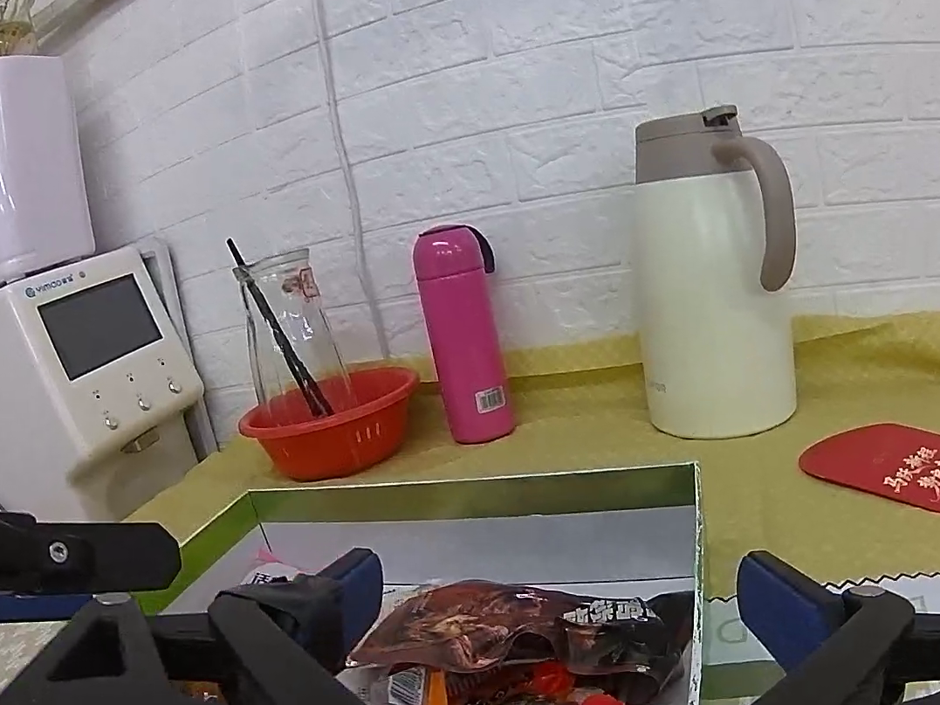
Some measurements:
how far away is the green-rimmed box at (620, 531) from the camera in this shot
Reply in plain English. Measured from the camera, the green-rimmed box at (620, 531) is 325 millimeters away.
how far away is the pink bottle from the camera in this shot
Reply in plain English. Measured from the camera, the pink bottle is 554 millimeters away.
Edge to edge, how wide is the pink bottle? Reply in plain English. To fit around the pink bottle, the fingers should spread 60 millimeters.
What's the overall length of the pink bottle? Reply in plain English. Tip to tip, the pink bottle measures about 197 millimeters.
